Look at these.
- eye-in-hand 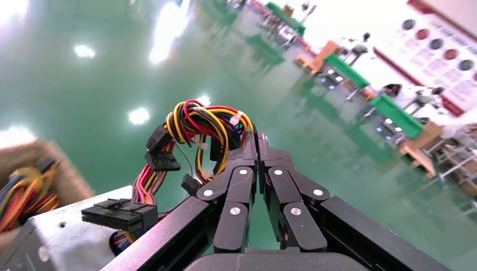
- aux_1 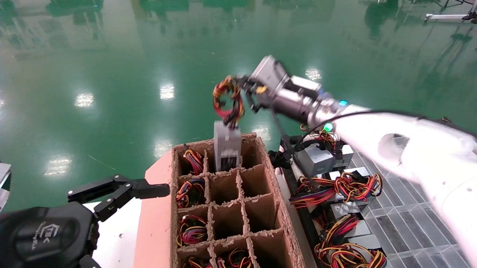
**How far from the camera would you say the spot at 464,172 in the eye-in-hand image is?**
Approx. 573.0cm

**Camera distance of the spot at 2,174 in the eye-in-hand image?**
Approx. 26.3cm

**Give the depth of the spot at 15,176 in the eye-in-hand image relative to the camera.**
Approx. 25.2cm

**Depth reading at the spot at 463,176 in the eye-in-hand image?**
Approx. 574.9cm

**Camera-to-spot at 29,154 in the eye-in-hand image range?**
Approx. 27.9cm

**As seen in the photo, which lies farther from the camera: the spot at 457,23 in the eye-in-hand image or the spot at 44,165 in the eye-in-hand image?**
The spot at 457,23 in the eye-in-hand image

